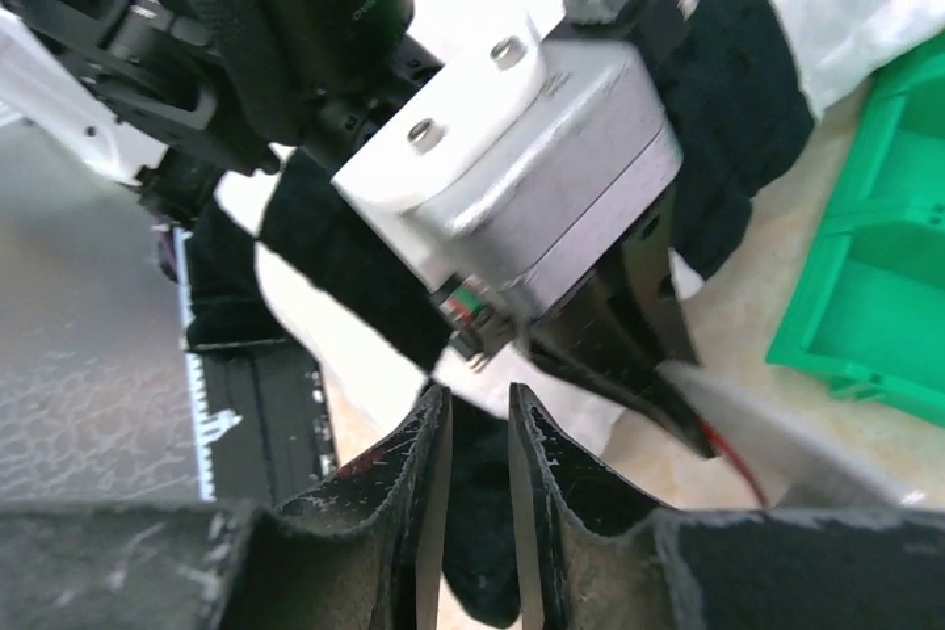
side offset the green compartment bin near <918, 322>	Right 12.6 in.
